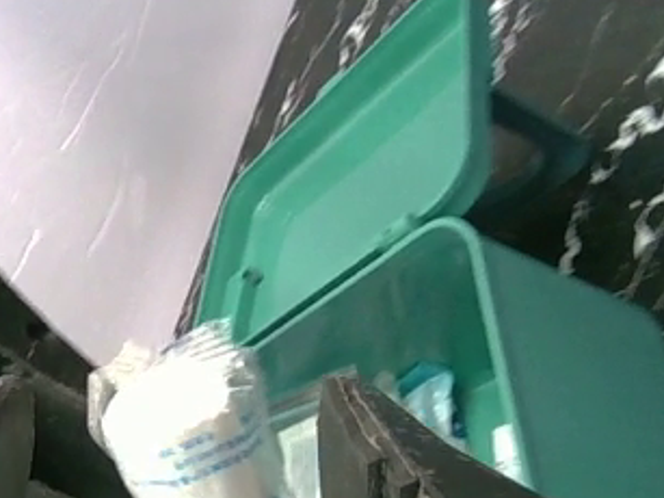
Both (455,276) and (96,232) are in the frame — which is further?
(96,232)

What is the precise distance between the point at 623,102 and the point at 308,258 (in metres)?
0.175

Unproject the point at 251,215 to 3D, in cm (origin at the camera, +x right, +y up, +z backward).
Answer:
(-5.3, 2.1, -55.2)

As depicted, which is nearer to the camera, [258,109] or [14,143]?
[14,143]

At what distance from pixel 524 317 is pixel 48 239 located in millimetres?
508

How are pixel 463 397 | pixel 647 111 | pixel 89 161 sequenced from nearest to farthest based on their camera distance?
pixel 647 111 → pixel 463 397 → pixel 89 161

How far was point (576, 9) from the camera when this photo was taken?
0.482 metres

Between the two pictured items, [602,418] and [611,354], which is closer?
[602,418]

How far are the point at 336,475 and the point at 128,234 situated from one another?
64.4cm

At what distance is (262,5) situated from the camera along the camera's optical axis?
0.761 metres

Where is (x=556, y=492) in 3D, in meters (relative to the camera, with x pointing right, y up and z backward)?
(0.069, -0.076, -0.271)

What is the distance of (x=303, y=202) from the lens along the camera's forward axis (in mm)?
516

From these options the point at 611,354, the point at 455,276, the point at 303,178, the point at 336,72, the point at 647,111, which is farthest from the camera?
the point at 336,72

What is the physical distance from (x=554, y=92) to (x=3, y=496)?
41.1 centimetres

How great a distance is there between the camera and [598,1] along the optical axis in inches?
18.55

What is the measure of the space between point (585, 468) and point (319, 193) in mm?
256

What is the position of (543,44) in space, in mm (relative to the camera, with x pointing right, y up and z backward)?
(115, 112, -493)

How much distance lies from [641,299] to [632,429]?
0.093 metres

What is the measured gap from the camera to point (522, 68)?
0.501m

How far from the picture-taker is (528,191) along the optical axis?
44.7 centimetres

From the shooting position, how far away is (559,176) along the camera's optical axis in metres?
0.442

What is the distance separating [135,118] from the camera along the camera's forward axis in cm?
72.5

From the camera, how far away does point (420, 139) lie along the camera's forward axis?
16.98 inches
